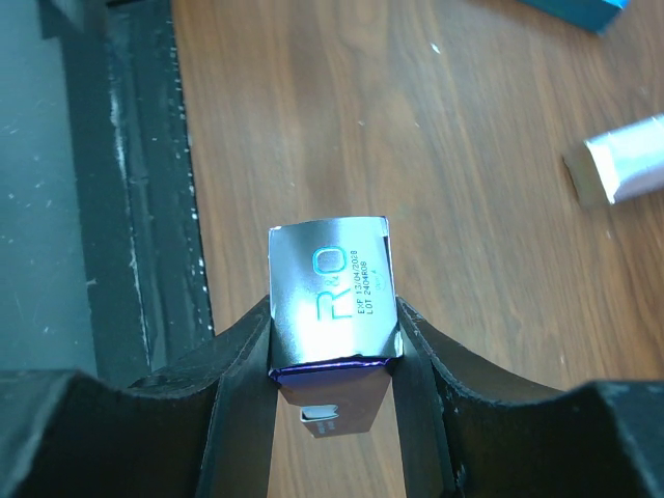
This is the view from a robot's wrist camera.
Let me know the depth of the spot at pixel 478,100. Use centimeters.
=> 33.7 centimeters.
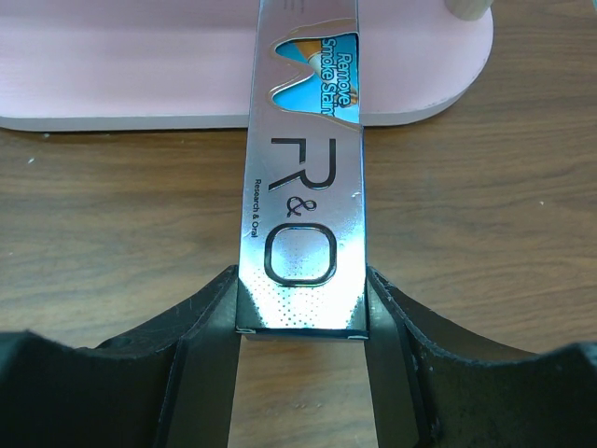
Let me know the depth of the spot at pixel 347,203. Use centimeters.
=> 13.3 centimeters.
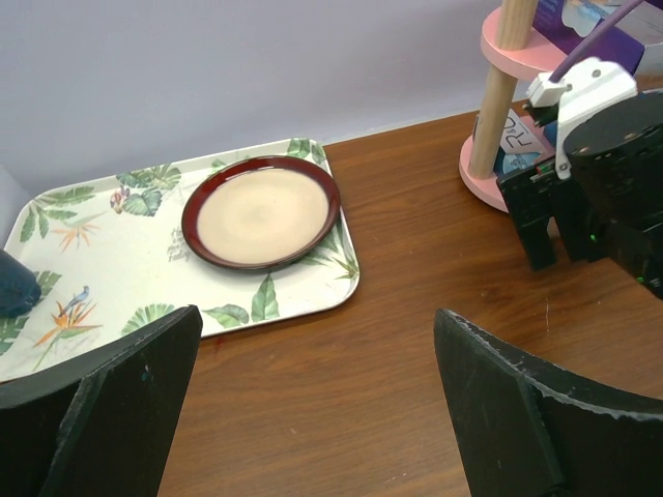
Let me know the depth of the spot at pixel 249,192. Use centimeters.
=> 55.2 centimeters.
